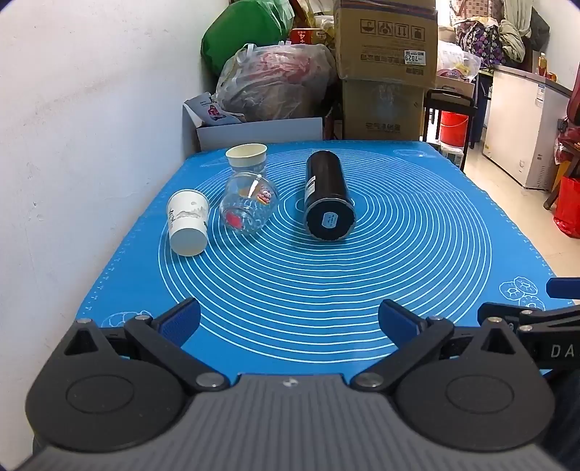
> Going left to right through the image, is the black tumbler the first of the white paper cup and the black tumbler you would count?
no
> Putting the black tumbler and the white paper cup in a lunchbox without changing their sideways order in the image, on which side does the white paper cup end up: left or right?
left
